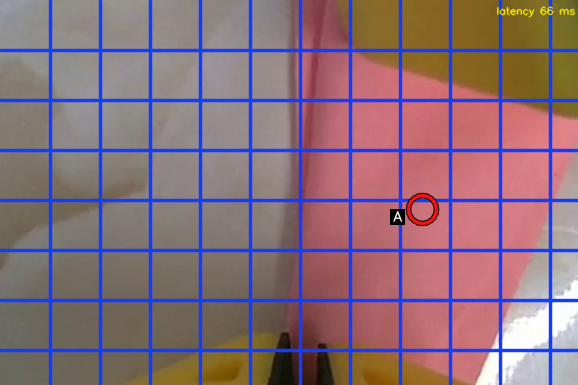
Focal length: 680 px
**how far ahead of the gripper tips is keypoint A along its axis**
15 mm

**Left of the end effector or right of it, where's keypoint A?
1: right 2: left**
1

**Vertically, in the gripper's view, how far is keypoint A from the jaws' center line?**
up by 18 mm

